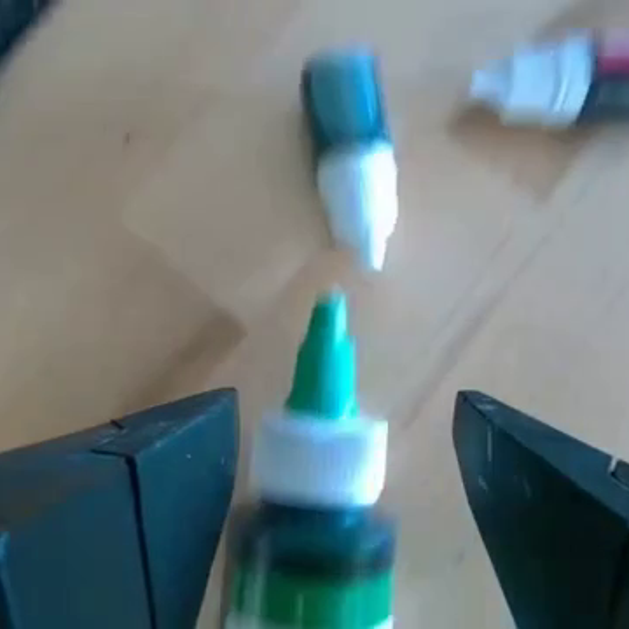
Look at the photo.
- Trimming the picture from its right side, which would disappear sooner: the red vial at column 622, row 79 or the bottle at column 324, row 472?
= the red vial
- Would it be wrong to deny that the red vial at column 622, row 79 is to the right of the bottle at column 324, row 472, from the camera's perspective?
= yes
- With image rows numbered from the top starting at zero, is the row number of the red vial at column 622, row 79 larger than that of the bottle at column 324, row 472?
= no
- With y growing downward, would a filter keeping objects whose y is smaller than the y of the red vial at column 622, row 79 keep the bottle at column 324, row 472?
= no
